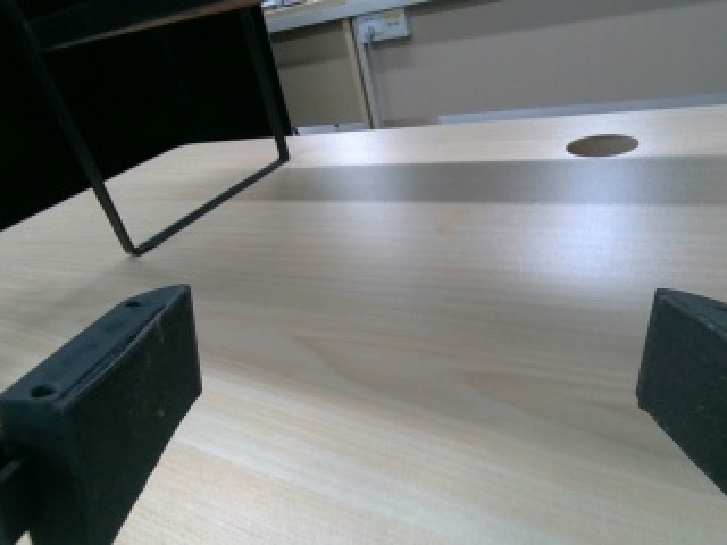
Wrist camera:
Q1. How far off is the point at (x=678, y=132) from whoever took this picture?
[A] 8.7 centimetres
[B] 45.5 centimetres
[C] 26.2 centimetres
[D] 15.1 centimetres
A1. [B]

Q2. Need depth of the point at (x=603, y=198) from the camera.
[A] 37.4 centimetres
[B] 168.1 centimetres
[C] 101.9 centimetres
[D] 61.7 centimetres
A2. [A]

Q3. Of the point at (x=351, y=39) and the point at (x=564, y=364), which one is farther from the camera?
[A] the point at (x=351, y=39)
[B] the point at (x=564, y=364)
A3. [A]

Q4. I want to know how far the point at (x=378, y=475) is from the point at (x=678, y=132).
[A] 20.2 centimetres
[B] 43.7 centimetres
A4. [B]

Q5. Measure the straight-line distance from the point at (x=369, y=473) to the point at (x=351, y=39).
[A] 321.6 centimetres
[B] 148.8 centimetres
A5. [B]

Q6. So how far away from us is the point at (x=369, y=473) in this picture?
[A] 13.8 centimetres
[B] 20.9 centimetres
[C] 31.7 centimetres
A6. [B]

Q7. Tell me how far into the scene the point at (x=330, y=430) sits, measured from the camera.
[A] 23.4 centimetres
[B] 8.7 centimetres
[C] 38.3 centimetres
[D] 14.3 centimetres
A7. [A]

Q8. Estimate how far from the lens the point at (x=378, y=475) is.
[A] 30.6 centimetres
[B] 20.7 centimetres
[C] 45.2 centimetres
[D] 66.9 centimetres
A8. [B]

